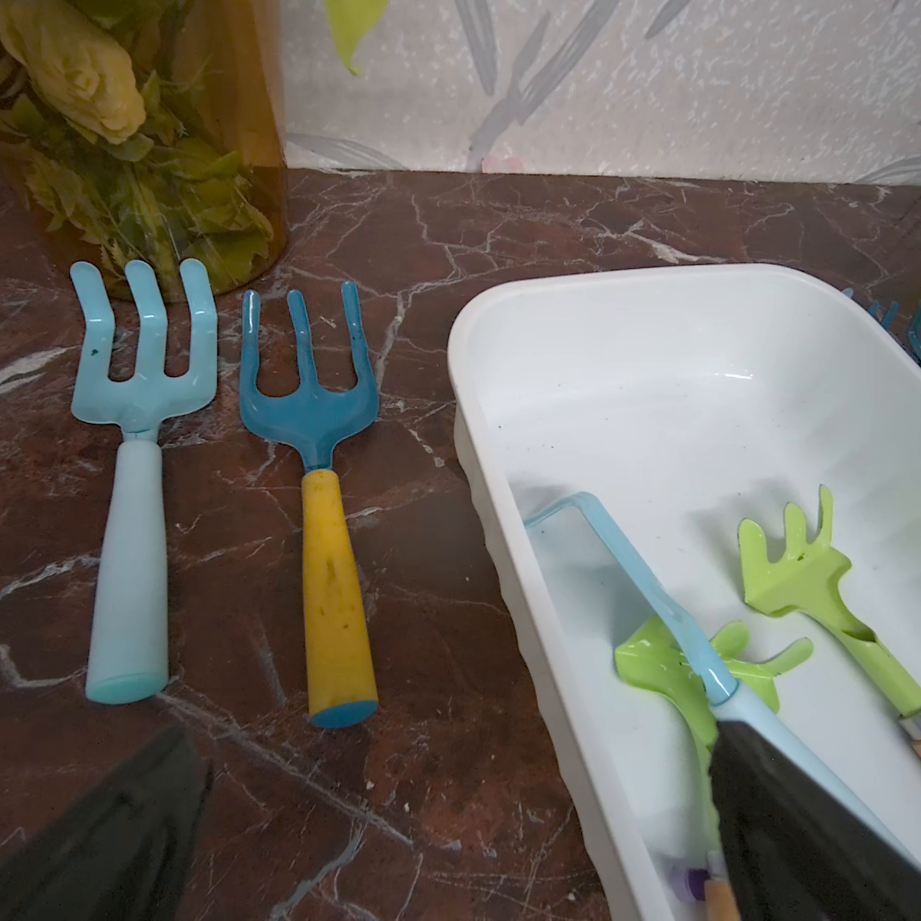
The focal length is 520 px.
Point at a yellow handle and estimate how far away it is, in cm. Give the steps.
Location: (341, 663)
Opposite edges: (329, 471), (344, 726)
Size in pixels = √((344 − 329)² + (726 − 471)²) = 255 px
Real size ≈ 10.1 cm
Depth = focal length × real size / size in pixels = 520 × 10.1 / 255 = 20.6 cm
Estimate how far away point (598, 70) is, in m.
0.433
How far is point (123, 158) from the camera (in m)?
0.235
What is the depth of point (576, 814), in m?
0.199
